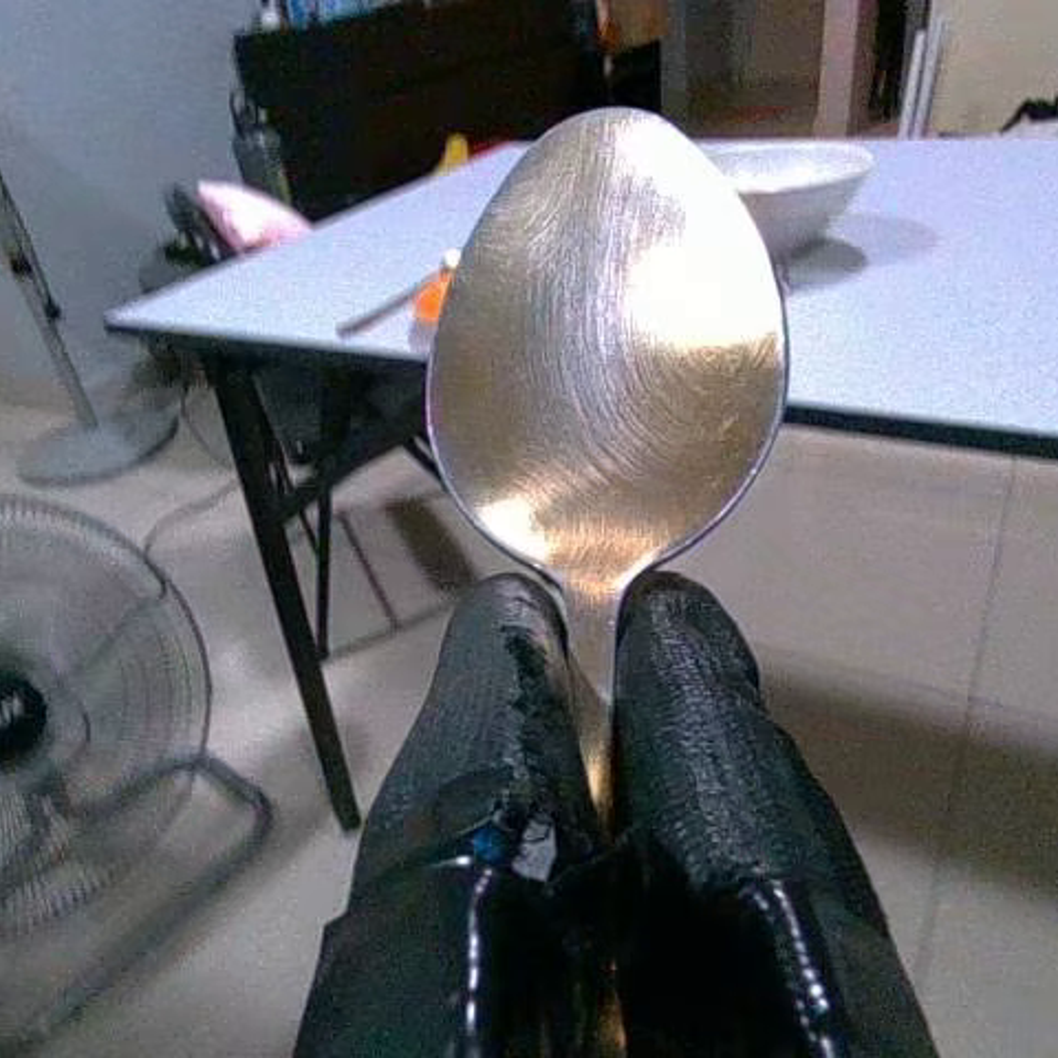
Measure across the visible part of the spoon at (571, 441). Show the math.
Actual size ≈ 4.3 cm
Opposite edges: (429, 379), (725, 509)
Size in the image = √((725 − 429)² + (509 − 379)²) = 323 px
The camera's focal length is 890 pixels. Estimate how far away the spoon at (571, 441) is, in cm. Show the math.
Distance = focal length × actual size ÷ size in the image = 890 × 4.3 ÷ 323 = 11.8 cm
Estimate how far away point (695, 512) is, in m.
0.11
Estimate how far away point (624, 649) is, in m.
0.09
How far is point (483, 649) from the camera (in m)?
0.08
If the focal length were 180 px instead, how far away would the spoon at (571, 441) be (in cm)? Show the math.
Distance = focal length × actual size ÷ size in the image = 180 × 4.3 ÷ 323 = 2.4 cm
